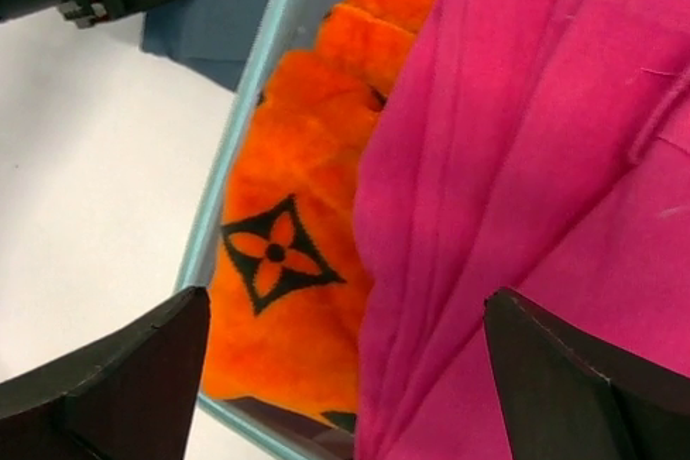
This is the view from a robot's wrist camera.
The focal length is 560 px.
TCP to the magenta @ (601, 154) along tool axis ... 7.4 centimeters
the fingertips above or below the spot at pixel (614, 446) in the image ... above
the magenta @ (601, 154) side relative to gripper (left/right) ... right
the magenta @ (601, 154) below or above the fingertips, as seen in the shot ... above
